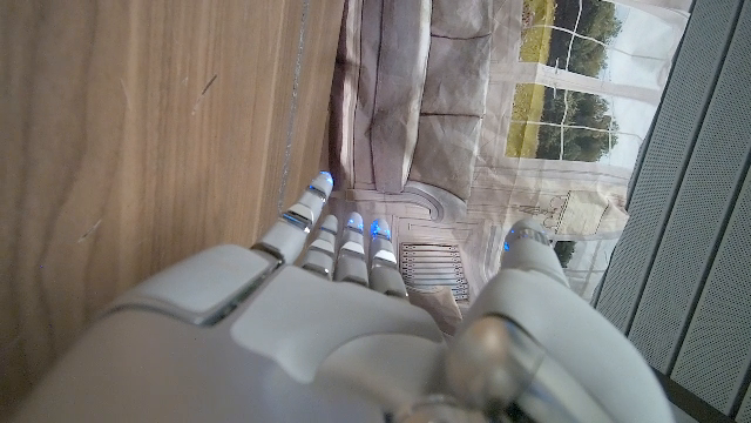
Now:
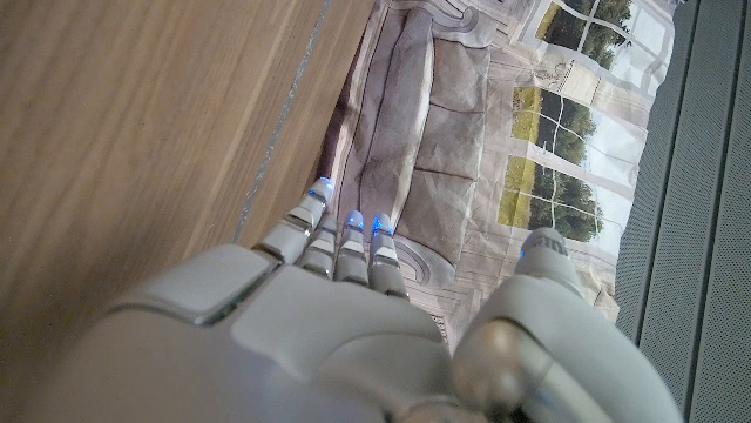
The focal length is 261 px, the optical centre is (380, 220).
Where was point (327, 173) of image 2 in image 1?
[338, 135]
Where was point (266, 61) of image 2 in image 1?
[272, 88]
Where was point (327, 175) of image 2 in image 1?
[339, 137]
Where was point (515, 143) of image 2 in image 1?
[523, 68]
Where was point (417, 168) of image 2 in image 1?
[422, 114]
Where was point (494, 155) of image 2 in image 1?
[501, 86]
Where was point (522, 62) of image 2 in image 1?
out of view
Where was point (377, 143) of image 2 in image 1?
[381, 93]
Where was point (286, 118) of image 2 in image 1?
[295, 113]
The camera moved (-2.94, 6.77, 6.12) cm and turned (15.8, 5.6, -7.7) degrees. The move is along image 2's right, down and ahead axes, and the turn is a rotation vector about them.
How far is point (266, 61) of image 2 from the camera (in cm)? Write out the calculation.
In image 1: (272, 88)
Lens distortion: small, but non-square pixels can throw off triangulation
Depth by eye ≈ 24.5 cm
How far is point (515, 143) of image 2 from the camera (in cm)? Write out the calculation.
In image 1: (523, 68)
Lens distortion: small, but non-square pixels can throw off triangulation
Depth by eye ≈ 61.1 cm
